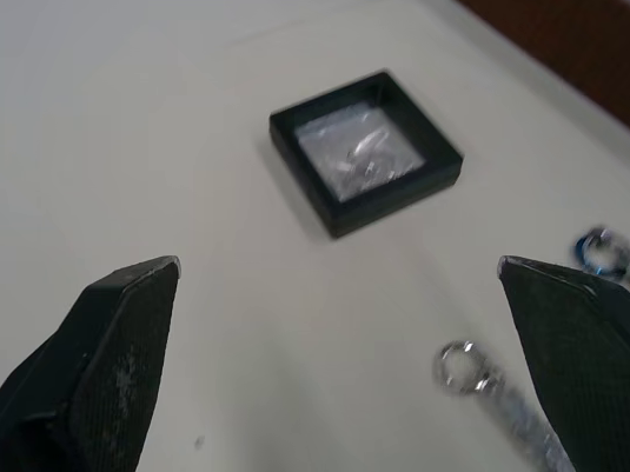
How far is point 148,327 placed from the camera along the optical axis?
0.268 ft

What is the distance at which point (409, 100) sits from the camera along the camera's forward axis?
230 mm

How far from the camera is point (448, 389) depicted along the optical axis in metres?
0.180

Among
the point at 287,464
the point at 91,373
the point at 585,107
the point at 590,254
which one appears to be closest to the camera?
the point at 91,373

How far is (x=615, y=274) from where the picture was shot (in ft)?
0.646

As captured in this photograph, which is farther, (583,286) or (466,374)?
(466,374)

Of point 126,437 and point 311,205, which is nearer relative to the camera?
point 126,437

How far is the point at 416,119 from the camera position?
22.8cm

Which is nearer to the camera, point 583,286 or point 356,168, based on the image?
point 583,286

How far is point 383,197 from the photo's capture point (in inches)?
8.14

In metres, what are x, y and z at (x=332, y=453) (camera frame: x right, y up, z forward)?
(0.006, -0.078, 0.167)

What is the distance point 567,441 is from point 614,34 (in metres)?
0.216

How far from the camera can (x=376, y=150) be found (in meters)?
0.231

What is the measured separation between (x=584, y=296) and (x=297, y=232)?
0.157m

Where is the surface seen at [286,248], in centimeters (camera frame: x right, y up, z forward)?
(-1.3, -0.6, 21.8)

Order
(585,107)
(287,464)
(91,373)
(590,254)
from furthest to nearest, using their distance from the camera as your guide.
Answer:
(585,107)
(590,254)
(287,464)
(91,373)

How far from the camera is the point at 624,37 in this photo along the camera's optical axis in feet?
0.712

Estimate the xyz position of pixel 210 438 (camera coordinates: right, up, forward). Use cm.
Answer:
(-3.8, -7.3, 16.7)

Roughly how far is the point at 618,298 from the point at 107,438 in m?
0.079

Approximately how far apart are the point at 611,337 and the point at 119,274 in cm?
8.1

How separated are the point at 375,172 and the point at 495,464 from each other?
130 millimetres

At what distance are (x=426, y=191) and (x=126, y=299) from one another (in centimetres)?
17.4

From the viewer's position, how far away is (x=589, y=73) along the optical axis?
0.784ft
